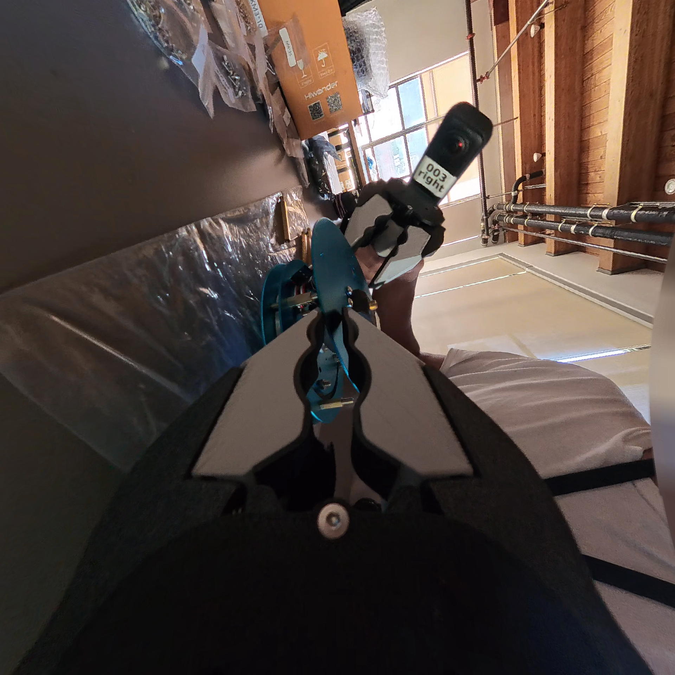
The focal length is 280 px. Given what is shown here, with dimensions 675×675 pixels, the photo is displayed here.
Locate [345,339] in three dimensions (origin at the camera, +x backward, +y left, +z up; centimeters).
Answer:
(-12.7, -0.4, -0.1)

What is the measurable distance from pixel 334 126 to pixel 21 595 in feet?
1.465

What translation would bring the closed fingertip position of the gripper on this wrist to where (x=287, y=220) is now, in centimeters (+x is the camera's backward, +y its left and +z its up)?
(-10.7, 4.6, 9.2)

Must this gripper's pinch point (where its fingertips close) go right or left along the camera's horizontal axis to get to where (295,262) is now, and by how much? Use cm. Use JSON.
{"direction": "left", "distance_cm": 2.9}

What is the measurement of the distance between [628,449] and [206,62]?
46.9 cm

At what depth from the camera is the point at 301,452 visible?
70 mm

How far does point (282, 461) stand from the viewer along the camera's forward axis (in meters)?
0.067

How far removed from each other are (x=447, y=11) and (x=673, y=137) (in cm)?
424.5

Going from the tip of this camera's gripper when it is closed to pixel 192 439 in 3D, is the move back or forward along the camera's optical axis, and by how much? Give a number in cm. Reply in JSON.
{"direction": "back", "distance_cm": 8.2}

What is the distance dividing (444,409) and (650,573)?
30.3cm

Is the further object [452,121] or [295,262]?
[452,121]

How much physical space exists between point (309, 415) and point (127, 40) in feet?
0.584

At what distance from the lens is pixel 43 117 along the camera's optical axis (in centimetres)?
8.5

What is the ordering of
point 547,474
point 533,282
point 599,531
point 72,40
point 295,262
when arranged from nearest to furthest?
point 72,40
point 295,262
point 599,531
point 547,474
point 533,282

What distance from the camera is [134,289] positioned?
102 millimetres

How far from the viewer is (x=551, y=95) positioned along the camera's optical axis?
3642mm

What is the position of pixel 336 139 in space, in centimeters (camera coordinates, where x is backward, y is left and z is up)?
(-56.4, 0.2, 39.4)

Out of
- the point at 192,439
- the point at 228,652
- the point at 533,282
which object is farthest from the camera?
the point at 533,282

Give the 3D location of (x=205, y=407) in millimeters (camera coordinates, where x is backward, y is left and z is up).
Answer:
(-79, 37, -20)

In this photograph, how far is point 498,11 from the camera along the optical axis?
436.2 centimetres

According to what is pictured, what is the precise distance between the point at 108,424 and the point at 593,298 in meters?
4.110

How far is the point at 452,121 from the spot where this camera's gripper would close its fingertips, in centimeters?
22.0

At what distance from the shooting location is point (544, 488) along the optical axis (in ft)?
0.199

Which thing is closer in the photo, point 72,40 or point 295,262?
point 72,40

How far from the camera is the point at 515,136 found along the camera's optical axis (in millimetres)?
4657

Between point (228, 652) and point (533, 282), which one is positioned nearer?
point (228, 652)

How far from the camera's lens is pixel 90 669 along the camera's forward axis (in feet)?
0.120
